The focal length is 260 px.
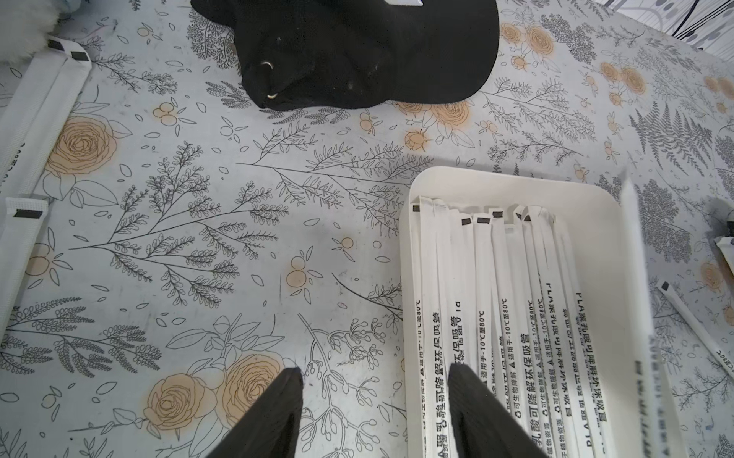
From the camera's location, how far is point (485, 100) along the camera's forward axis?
0.254m

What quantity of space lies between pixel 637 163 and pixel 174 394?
18.10 inches

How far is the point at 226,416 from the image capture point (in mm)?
144

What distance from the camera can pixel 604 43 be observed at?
1.086 ft

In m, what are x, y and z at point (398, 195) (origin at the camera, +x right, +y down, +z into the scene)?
(0.023, -0.025, 0.206)

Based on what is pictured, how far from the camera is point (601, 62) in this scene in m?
0.319

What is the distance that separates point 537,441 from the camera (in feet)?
0.570

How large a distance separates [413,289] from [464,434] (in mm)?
89

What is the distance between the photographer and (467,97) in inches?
9.65

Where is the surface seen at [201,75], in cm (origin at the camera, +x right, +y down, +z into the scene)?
(-12.3, -10.6, 18.8)

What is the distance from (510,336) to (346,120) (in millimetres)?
200

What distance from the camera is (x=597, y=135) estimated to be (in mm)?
283

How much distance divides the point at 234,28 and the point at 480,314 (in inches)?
9.69

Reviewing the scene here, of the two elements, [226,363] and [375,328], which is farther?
[375,328]

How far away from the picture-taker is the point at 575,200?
0.705 feet

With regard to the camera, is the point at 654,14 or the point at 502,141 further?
the point at 654,14

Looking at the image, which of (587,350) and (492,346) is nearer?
(492,346)

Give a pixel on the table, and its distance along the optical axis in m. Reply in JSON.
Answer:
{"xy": [198, 238], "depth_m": 0.163}
